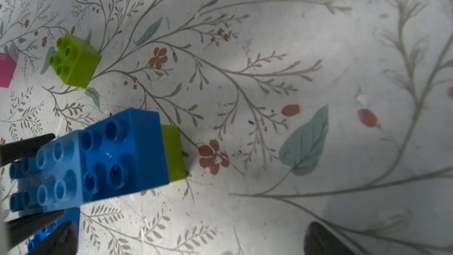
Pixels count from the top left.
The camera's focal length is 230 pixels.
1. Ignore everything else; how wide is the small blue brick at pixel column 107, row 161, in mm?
30 mm
